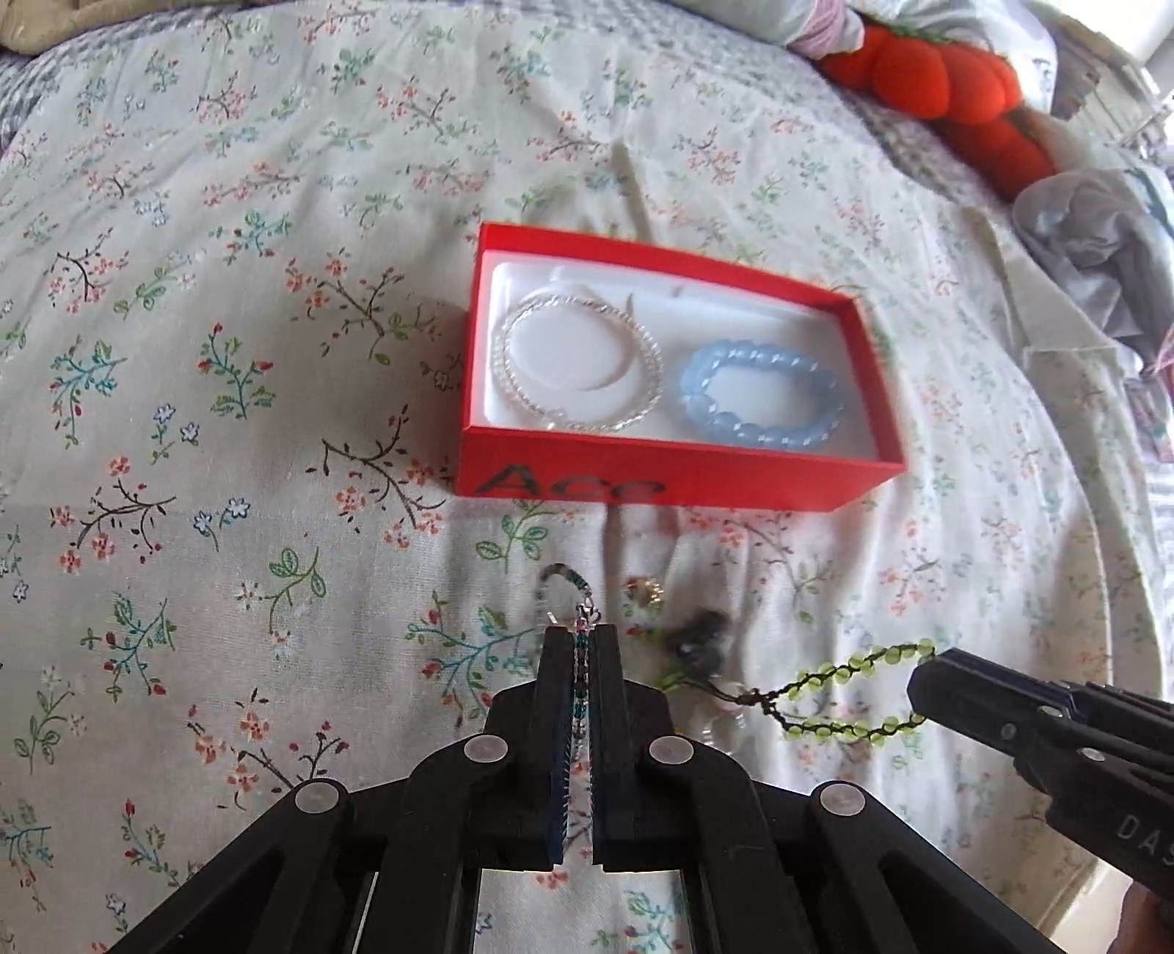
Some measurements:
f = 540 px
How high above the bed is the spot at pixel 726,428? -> Relative to the bed, the height of the spot at pixel 726,428 is 38 mm.
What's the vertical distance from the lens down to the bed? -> The camera is 189 mm above the bed.
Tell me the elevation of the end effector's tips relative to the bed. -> The fingertips are 61 mm off the bed.
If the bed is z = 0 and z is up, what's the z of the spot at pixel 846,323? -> Measured up from the bed, the spot at pixel 846,323 is at 48 mm.
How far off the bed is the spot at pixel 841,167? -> Measured up from the bed, the spot at pixel 841,167 is at 20 mm.
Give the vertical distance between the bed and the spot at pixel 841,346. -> Measured up from the bed, the spot at pixel 841,346 is at 43 mm.
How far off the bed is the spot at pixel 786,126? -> Relative to the bed, the height of the spot at pixel 786,126 is 29 mm.
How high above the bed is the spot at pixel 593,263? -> The spot at pixel 593,263 is 39 mm above the bed.
